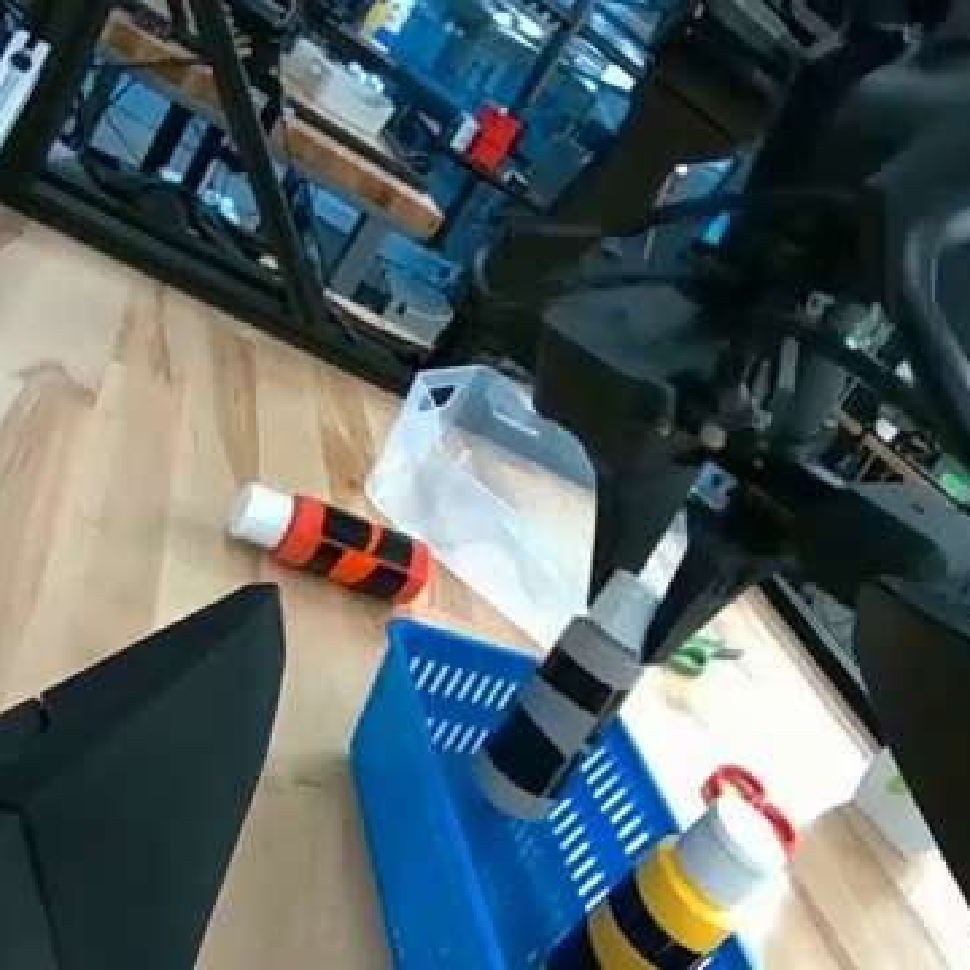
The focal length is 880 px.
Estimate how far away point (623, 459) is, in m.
0.245
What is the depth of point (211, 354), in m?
0.576
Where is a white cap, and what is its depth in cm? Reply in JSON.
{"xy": [726, 847], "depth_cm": 26.5}
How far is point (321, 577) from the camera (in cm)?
43.6
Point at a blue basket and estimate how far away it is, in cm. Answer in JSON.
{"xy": [524, 863], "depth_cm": 35.2}
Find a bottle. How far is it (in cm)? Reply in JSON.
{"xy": [319, 537], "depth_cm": 41.5}
